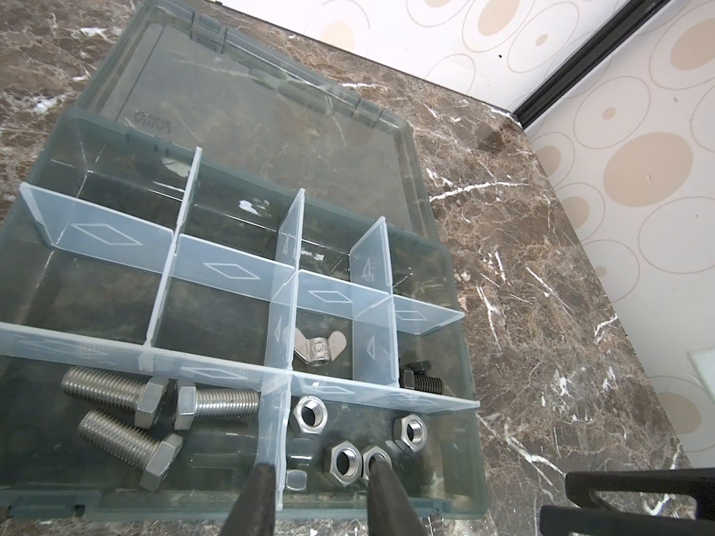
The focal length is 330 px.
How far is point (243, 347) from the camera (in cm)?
23.5
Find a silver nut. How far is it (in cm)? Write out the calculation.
Pixel: (342, 458)
Edges: (326, 473), (360, 456)
Apparent span = √((360 − 326)² + (473 − 456)²) = 38 px
Physical span ≈ 2.6 cm
Distance from the camera = focal length × physical span / apparent span = 330 × 2.6 / 38 = 22.6 cm
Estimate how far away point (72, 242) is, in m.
0.200
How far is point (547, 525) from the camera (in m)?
0.189
